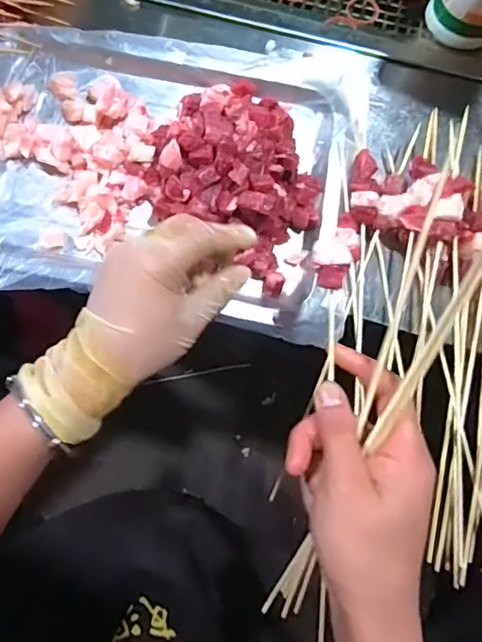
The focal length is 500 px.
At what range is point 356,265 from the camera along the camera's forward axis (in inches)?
14.98

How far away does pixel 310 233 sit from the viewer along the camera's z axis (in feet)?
1.250

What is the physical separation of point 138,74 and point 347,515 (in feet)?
1.139

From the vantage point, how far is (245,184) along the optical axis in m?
0.343

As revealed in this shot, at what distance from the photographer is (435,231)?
0.364m

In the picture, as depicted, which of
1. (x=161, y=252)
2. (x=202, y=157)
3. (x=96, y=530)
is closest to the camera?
(x=161, y=252)

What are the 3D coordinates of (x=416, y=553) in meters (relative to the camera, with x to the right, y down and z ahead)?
(0.081, 0.106, 0.280)

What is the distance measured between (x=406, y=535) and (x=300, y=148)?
267mm

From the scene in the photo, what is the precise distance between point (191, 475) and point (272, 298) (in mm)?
592

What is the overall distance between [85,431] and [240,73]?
0.972 feet

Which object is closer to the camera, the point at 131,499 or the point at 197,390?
the point at 131,499

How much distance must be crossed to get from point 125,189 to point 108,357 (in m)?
0.151

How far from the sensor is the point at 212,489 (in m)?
0.875

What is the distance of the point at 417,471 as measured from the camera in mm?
281

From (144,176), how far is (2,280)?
12.9 cm

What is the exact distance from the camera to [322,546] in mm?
284

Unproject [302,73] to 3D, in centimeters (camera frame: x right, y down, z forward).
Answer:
(5.1, -20.2, 38.2)

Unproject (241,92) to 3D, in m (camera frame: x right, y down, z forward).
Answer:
(0.001, -0.188, 0.384)

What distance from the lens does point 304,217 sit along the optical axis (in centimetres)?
37.5

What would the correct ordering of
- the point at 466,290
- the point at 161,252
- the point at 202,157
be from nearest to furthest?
the point at 161,252 < the point at 202,157 < the point at 466,290

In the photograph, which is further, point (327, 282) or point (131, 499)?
point (131, 499)

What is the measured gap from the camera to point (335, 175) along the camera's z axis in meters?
0.386

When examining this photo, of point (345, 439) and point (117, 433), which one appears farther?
point (117, 433)
